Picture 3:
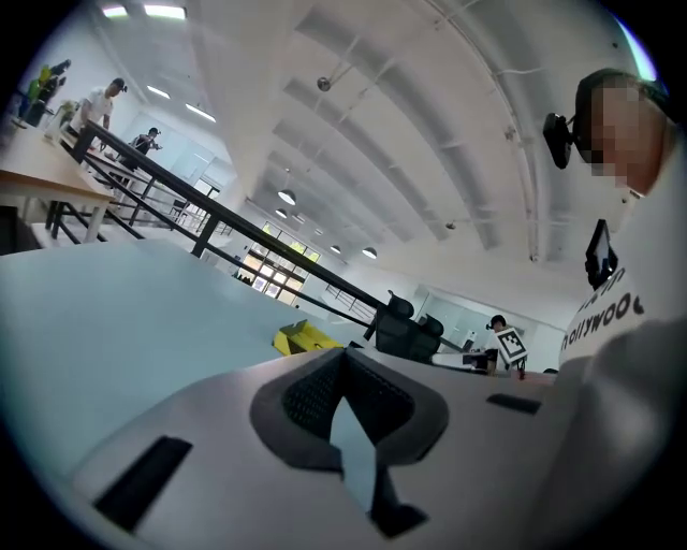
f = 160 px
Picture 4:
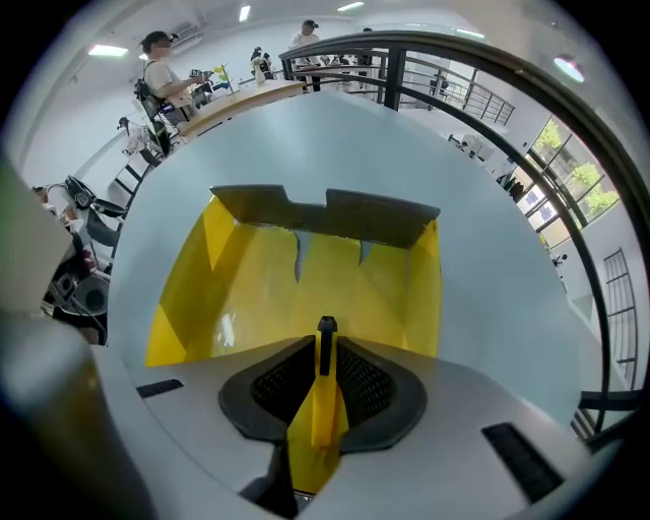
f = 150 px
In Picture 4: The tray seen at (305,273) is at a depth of 13 cm.
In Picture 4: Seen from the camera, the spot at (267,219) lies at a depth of 14 cm.
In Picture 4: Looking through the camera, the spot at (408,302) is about 12 cm away.
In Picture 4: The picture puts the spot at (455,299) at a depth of 11 cm.
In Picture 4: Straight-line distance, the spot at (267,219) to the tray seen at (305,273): 6 cm.
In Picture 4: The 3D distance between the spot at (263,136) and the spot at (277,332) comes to 36 cm.
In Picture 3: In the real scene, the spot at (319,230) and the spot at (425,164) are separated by 532 cm, point to point.
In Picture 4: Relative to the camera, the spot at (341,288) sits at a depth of 13 cm.
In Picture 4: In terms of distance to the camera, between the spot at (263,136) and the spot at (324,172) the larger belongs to the spot at (263,136).
